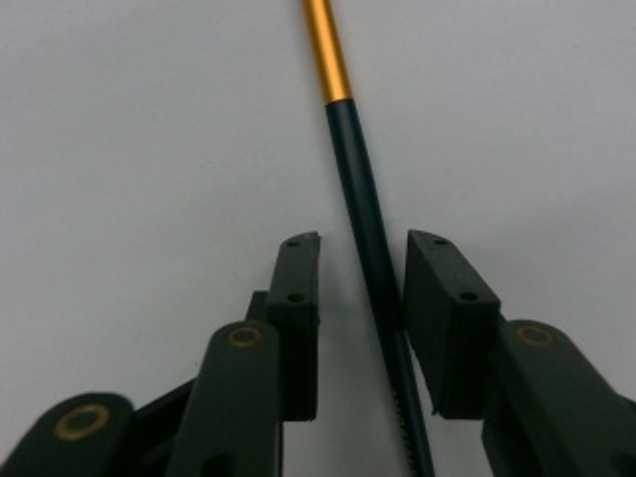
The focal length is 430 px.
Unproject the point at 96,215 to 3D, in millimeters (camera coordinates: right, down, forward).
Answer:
(-55, -6, 107)

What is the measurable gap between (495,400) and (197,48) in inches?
3.99

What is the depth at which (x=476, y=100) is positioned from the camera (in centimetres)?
10.7

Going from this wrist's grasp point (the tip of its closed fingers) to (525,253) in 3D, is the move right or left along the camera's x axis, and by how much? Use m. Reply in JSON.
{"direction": "right", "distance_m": 0.040}

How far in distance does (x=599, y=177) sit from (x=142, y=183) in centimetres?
11.4

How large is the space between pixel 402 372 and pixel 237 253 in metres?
0.048

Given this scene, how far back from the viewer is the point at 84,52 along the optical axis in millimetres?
108

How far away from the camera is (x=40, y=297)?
0.107 metres

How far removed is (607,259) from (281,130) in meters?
0.088

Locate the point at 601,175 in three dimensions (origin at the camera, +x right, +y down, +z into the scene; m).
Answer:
(0.072, -0.016, 0.107)

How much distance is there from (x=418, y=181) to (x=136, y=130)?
71 mm

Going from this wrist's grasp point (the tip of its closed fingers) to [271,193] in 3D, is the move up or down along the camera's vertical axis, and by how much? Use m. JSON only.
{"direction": "up", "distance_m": 0.018}

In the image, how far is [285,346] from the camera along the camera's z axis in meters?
0.070

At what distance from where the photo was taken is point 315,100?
0.108 meters

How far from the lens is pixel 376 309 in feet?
0.311

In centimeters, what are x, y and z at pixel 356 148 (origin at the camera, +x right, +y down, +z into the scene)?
(1.0, -2.2, 10.5)

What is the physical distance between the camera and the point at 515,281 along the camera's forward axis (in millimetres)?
107

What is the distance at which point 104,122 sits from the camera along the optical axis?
107mm

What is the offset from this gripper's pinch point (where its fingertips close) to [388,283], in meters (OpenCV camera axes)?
(0.003, 0.002, -0.019)

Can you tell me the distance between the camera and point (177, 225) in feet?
0.351

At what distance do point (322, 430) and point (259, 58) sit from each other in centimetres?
9.4

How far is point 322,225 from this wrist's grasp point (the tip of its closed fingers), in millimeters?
16
